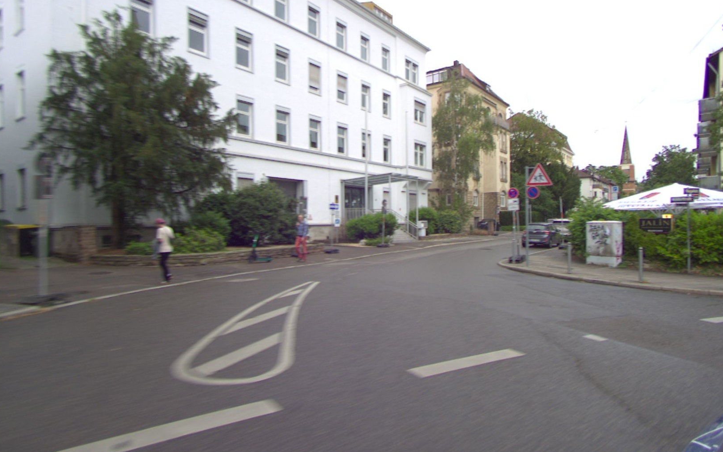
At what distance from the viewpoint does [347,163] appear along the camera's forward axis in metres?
34.2

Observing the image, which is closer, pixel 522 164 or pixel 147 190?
pixel 147 190

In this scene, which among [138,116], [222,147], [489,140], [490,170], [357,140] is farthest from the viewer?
[490,170]

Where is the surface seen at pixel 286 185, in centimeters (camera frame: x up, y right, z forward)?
(284, -553, 3219)

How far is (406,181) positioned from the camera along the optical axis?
40.1 metres

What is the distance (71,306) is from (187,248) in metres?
8.37

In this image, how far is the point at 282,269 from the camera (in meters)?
14.8

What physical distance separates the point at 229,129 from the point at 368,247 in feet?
32.9

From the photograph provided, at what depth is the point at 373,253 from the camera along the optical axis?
22625mm

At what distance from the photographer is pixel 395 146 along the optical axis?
3987 centimetres

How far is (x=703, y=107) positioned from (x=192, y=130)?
1391 inches

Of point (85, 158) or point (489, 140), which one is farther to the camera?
point (489, 140)

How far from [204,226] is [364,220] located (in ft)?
37.5

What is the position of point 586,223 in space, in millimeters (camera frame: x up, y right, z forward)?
(79, 8940, 17717)

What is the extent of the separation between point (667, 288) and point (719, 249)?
538 cm

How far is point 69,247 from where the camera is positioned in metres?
16.9

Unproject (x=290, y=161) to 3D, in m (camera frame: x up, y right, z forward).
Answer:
(4.13, -4.76, 29.31)

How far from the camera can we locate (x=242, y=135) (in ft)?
86.2

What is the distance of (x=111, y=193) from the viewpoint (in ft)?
54.8

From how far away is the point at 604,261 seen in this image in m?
16.7

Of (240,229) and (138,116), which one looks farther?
(240,229)

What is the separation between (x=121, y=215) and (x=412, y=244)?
16.5m

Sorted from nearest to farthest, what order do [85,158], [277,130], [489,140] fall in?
[85,158]
[277,130]
[489,140]
